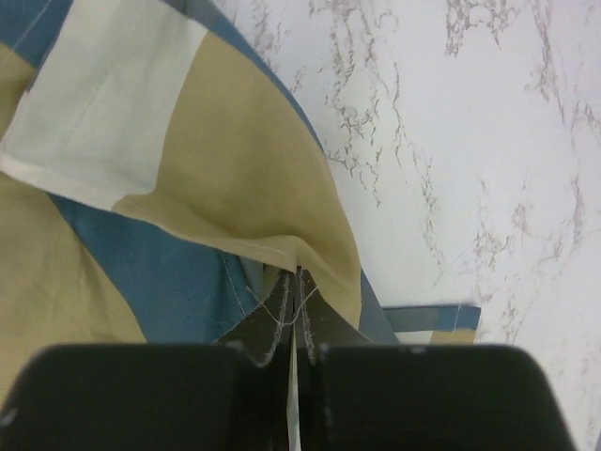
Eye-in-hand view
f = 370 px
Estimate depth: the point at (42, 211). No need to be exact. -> Maybe 6 inches.
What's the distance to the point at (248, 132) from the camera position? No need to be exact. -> Around 6 inches.
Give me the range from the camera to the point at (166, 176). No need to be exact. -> It's about 6 inches away.
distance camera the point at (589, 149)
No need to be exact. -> Roughly 14 inches.
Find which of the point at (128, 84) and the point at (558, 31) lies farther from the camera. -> The point at (558, 31) sits farther back.
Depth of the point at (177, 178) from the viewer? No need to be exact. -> About 6 inches from the camera.
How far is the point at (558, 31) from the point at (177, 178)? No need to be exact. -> Roughly 14 inches.
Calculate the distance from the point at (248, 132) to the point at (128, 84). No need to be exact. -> My estimate is 2 inches.
